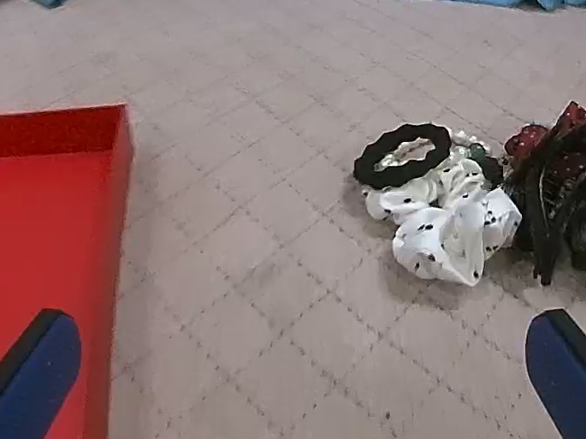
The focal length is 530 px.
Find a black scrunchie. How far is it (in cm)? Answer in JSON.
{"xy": [369, 171], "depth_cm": 28.7}
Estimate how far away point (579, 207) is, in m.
0.241
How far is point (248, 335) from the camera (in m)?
0.230
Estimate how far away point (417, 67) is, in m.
0.398
